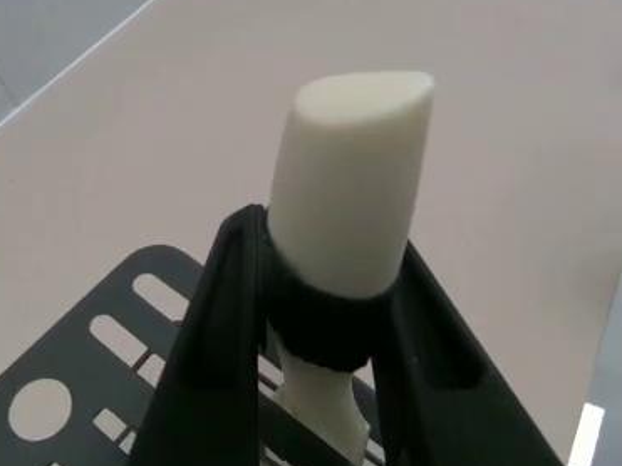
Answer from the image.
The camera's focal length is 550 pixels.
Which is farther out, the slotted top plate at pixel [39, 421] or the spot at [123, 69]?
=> the spot at [123, 69]
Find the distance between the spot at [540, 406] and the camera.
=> roughly 338 millimeters
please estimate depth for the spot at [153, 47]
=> roughly 628 millimeters
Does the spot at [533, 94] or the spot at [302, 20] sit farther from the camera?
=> the spot at [302, 20]
